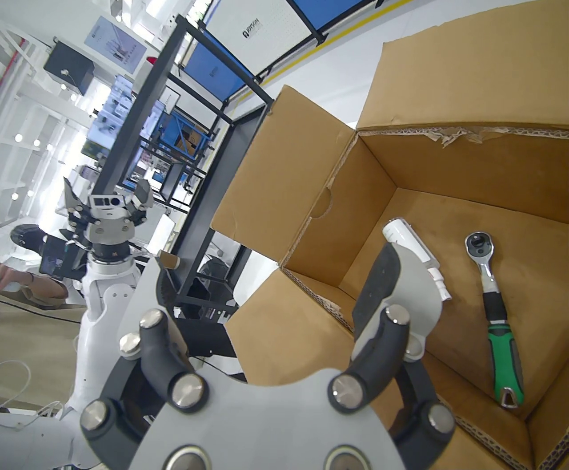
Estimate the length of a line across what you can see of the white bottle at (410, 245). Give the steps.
Physical span ~ 11.0 cm
Edge pixels: (388, 222), (443, 281)
Span in pixels = sqrt((443 - 388)**2 + (281 - 222)**2) = 81 px
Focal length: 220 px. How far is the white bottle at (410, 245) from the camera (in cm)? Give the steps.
Distance = focal length * physical span / span in pixels = 220 * 11.0 / 81 = 29.9 cm
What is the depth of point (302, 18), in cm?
214.1
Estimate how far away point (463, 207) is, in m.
0.302
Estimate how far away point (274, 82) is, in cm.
286.1
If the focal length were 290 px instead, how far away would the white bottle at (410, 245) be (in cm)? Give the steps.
Distance = focal length * physical span / span in pixels = 290 * 11.0 / 81 = 39.4 cm
